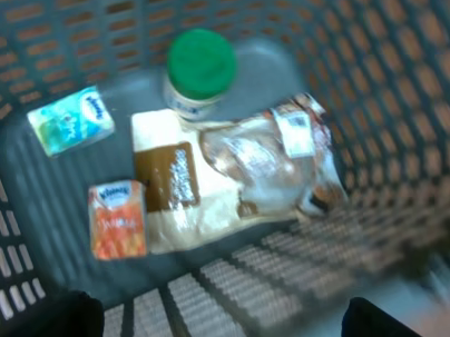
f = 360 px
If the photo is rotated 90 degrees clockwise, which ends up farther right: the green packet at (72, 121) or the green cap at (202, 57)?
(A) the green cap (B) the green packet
A
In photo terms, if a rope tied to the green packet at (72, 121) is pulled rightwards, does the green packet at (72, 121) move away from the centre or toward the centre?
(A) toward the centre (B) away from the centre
A
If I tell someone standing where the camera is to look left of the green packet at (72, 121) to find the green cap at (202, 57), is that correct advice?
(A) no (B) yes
A
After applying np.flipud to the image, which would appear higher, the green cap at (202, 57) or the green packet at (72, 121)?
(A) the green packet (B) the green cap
A
